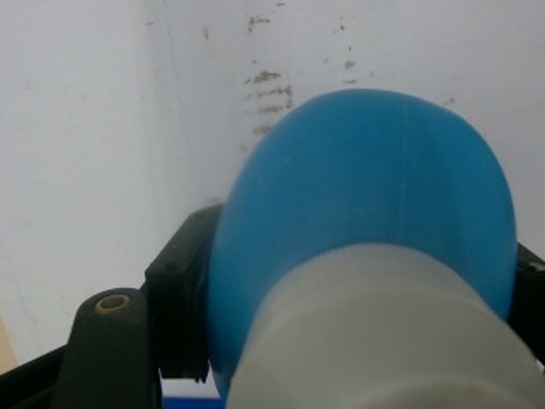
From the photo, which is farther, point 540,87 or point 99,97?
point 99,97

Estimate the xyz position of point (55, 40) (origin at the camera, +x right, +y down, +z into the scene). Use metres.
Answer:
(-0.152, -0.115, 0.267)

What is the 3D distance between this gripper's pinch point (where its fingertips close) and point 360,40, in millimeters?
167

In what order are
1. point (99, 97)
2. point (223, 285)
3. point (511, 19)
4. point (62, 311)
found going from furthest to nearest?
point (62, 311)
point (99, 97)
point (511, 19)
point (223, 285)

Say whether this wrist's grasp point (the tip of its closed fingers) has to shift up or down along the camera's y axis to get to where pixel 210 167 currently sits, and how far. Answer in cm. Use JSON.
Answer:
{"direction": "up", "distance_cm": 3.4}

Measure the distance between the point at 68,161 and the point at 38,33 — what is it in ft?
0.297

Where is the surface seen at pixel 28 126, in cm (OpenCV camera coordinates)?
(-18.4, -5.9, 29.0)

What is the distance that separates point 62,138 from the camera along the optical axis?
0.287 metres

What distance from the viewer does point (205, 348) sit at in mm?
83

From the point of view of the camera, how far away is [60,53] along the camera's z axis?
10.60 inches

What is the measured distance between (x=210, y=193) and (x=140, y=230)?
0.220 ft

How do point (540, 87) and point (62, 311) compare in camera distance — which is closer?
point (540, 87)

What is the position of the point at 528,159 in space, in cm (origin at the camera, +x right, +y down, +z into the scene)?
(16.7, -3.0, 23.0)

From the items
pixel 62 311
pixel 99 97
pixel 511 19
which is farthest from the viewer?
pixel 62 311

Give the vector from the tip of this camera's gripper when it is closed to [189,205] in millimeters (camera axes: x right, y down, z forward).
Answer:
(-78, -7, 169)

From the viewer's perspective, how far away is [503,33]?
0.214 meters

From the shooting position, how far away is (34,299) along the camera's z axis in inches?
13.16

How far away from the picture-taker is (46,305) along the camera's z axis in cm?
33.4

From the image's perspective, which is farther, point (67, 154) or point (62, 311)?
point (62, 311)

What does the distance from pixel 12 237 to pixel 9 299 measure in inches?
2.42

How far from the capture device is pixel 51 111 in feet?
0.927

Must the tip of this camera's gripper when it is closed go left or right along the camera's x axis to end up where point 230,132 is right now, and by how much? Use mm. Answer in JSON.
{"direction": "left", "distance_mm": 45}

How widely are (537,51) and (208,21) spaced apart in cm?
20.6

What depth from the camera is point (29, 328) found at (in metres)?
0.344

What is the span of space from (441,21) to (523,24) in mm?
48

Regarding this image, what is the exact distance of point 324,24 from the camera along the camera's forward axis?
23.2 cm

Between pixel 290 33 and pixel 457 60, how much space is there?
0.106m
